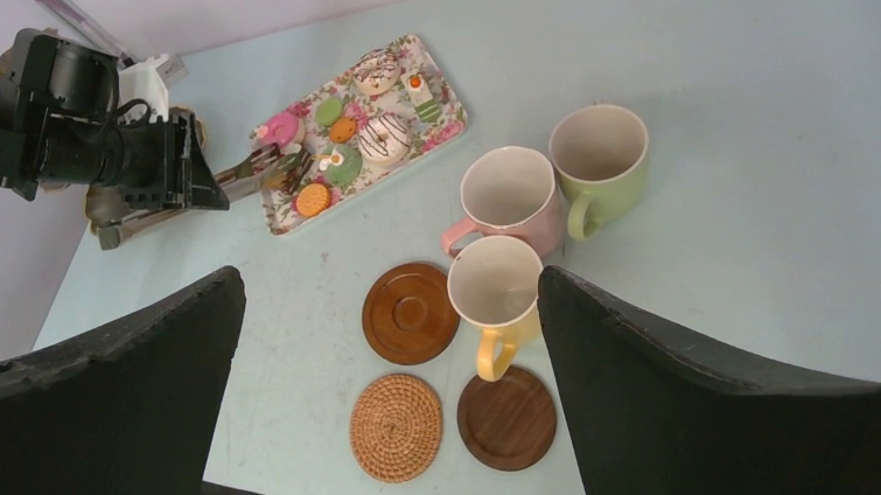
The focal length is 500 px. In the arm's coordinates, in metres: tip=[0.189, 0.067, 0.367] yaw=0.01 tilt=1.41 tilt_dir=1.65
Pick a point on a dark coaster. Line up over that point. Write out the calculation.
Dark coaster: at (507, 419)
Spot straight below the gripper: (556, 421)
Gap right in the image ≈ -0.043 m
Gap up in the image ≈ 0.003 m
Image right, in the arm's axes = (cos(yaw), sin(yaw)) = (cos(0.01), sin(0.01)) = (1.000, 0.010)
Image up, in the arm's axes = (-sin(yaw), cos(yaw)) = (-0.010, 1.000)
Move = gap right × image right + gap up × image up = -0.043 × (1.000, 0.010) + 0.003 × (-0.010, 1.000) = (-0.043, 0.003) m
Target = tip + move = (0.189, 0.067) + (-0.043, 0.003) = (0.146, 0.070) m
Distance to move = √((-0.043)² + 0.003²) = 0.043 m
Already lined up (within 0.02 m)? 0.043 ≥ 0.02, so no
